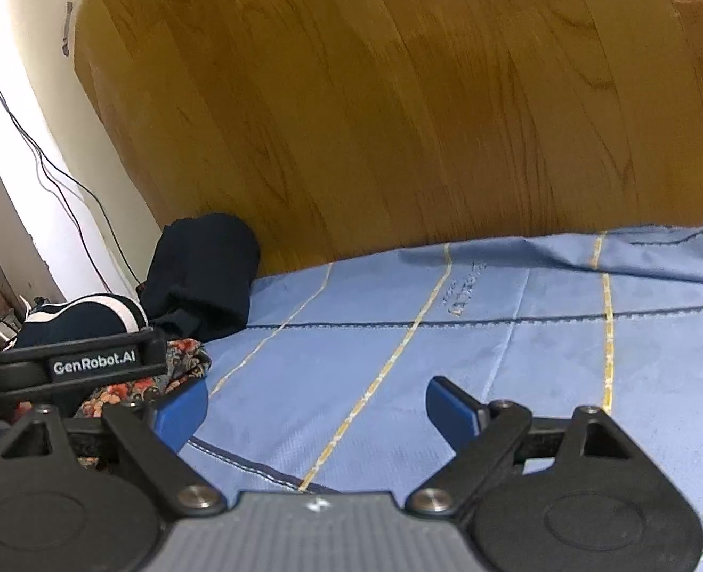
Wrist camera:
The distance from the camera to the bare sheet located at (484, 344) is 28.4 cm.
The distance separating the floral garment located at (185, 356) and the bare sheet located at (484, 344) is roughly 26.7 cm.
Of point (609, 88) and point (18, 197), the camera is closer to point (609, 88).
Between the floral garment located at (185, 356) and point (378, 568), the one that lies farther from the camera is the floral garment located at (185, 356).
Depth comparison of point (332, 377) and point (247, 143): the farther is point (247, 143).
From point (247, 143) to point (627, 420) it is 49.1 cm.
